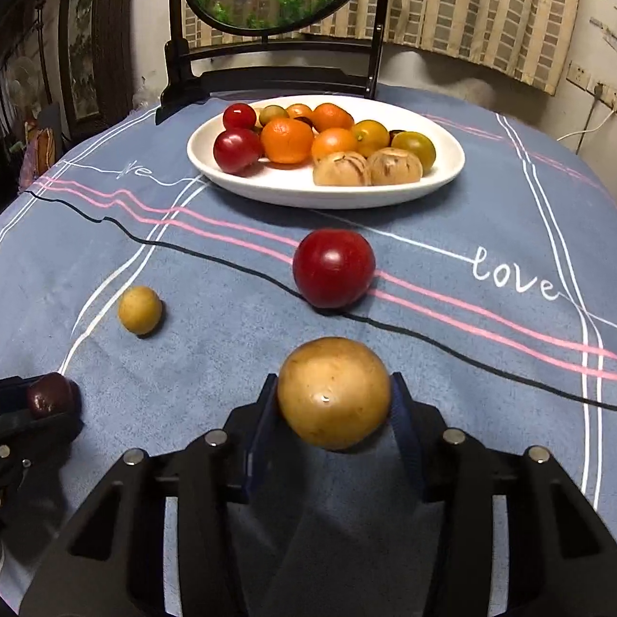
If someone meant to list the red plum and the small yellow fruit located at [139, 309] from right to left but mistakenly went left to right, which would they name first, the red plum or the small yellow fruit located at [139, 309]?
The small yellow fruit.
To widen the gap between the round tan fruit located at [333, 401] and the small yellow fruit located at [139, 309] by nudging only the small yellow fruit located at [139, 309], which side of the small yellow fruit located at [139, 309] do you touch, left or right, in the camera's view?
Right.
